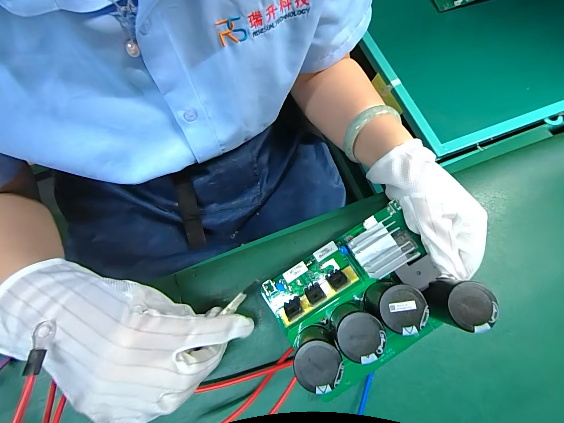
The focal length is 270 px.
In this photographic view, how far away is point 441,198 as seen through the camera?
22.6 centimetres

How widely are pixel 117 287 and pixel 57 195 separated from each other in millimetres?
292

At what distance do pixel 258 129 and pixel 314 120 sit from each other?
78mm

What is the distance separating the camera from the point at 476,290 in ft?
0.634

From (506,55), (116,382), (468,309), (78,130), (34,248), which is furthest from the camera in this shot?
(506,55)

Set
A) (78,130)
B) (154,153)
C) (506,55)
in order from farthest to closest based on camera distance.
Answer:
(506,55), (154,153), (78,130)

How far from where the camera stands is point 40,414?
233 millimetres

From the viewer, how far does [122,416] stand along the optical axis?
176 mm

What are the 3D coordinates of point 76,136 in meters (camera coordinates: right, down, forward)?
(-0.181, -0.066, 0.240)

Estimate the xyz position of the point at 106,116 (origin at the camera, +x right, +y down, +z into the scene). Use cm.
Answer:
(-15.8, -8.6, 24.6)

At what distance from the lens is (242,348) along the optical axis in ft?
0.838

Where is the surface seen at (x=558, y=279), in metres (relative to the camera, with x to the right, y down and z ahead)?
(0.305, 0.075, 0.298)

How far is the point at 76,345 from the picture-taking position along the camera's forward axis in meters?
0.166

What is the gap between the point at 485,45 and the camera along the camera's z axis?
0.781 metres

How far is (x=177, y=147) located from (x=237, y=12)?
5.46 inches

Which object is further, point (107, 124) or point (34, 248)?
point (34, 248)

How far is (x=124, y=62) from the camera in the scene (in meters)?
0.209

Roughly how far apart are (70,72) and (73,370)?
21.2 centimetres

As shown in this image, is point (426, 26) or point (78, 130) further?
point (426, 26)

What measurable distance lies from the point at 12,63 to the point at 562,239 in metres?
0.533

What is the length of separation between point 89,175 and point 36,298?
12.9cm

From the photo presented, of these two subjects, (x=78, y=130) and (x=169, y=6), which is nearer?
(x=169, y=6)

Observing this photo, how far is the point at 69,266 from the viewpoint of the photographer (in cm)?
20.9
